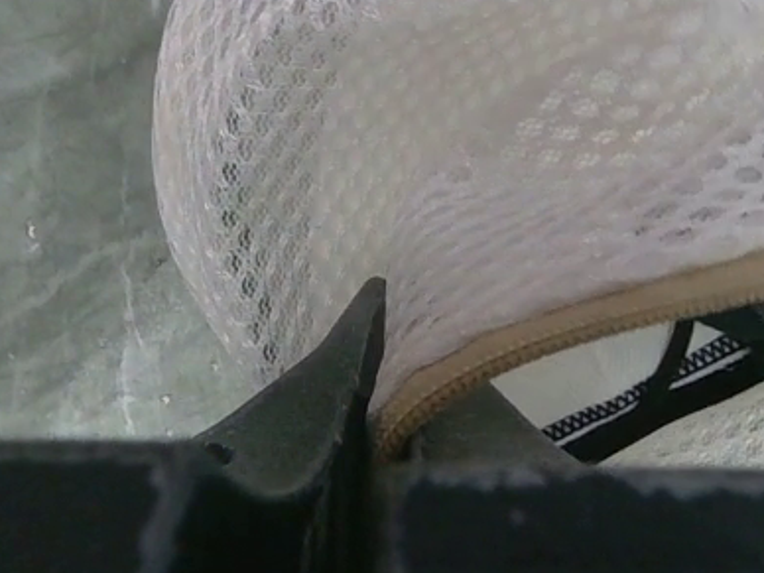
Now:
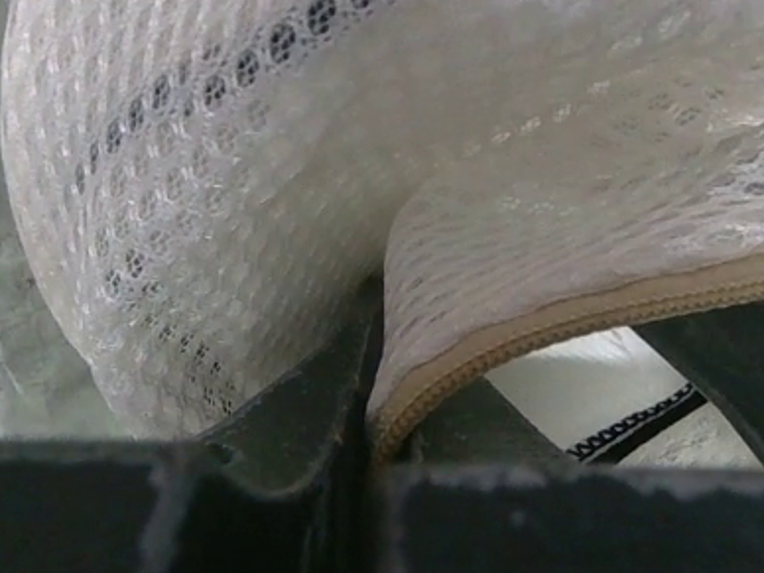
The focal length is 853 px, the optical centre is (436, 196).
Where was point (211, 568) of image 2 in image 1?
on the gripper
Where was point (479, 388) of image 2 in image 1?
on the gripper
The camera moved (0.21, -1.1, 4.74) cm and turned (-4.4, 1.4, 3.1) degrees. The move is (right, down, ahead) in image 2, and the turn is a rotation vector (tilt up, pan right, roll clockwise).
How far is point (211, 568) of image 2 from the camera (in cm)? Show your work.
Match in image 1: it moves with the camera, so can't triangulate
Estimated depth ~ 3.8 cm
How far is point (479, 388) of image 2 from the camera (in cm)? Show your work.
Match in image 1: it moves with the camera, so can't triangulate
Estimated depth ~ 9.5 cm
